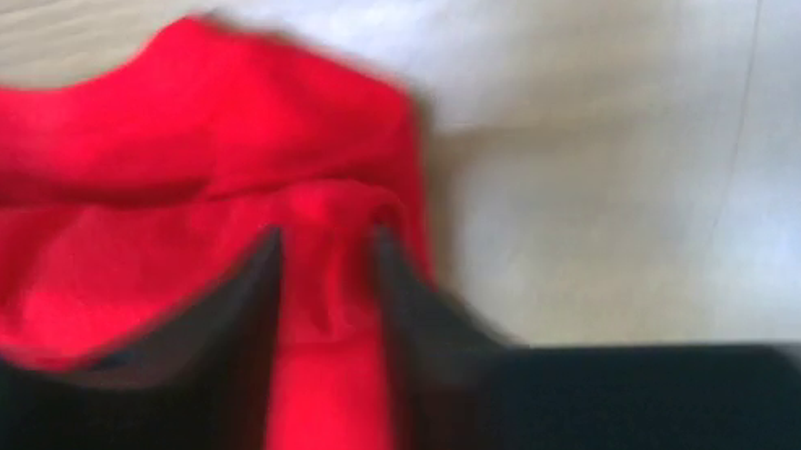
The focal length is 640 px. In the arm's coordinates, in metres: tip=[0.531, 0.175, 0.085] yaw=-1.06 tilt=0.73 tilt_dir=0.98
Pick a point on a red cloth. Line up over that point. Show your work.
Red cloth: at (34, 223)
Going straight down, the gripper lands at: (381, 192)
Offset right in the image ~ -0.120 m
Offset up in the image ~ -0.019 m
Image right, in the arm's axes = (cos(yaw), sin(yaw)) = (cos(-1.06), sin(-1.06)) = (0.489, -0.872)
Image up, in the arm's axes = (-sin(yaw), cos(yaw)) = (0.872, 0.489)
Move = offset right * image right + offset up * image up = -0.120 * (0.489, -0.872) + (-0.019) * (0.872, 0.489) = (-0.075, 0.095) m
Goal = tip + move = (0.531, 0.175) + (-0.075, 0.095) = (0.456, 0.270) m
Length of the move = sqrt((-0.075)**2 + 0.095**2) = 0.121 m
Lined up before the move (within 0.02 m)? 0.121 >= 0.02, so no
